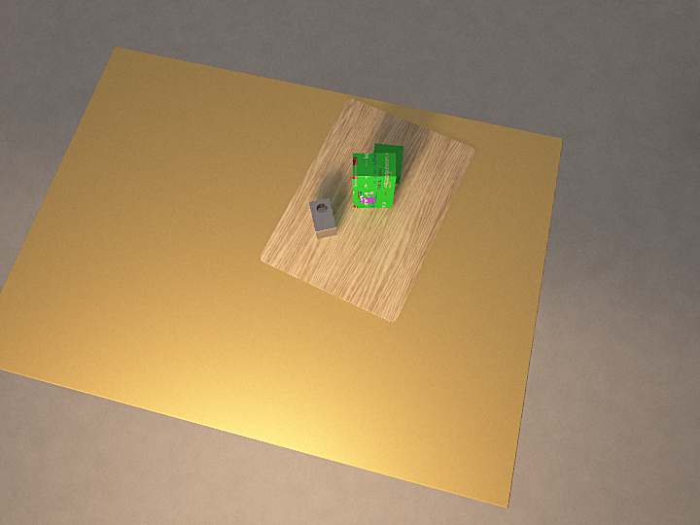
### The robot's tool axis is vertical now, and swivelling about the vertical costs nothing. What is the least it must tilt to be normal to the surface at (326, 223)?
approximately 0 deg

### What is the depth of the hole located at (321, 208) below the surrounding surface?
approximately 0.016 m

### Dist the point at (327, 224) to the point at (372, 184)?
approximately 0.117 m

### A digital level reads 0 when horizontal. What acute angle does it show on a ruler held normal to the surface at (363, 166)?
approximately 90 deg

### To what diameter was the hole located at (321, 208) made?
approximately 0.020 m

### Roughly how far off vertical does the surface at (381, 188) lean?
approximately 0 deg

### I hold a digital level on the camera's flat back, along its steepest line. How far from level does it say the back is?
approximately 17 deg

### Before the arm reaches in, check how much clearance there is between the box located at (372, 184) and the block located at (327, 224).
approximately 0.042 m

